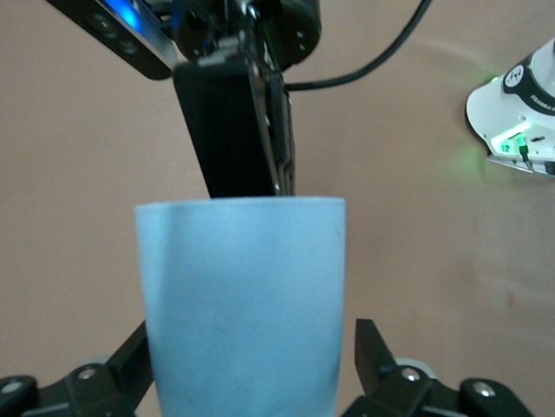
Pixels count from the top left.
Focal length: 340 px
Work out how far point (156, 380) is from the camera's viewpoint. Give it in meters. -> It's about 0.118 meters away.
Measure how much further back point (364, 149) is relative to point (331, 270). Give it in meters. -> Looks like 0.527 meters.
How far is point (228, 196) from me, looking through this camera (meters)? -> Estimated at 0.144 meters.
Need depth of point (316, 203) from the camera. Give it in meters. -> 0.102 meters from the camera.
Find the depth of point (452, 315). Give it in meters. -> Roughly 0.582 meters.
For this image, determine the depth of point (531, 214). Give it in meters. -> Approximately 0.672 meters.
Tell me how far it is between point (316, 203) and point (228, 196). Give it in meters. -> My estimate is 0.053 meters.
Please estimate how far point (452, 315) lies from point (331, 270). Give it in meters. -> I get 0.573 meters.
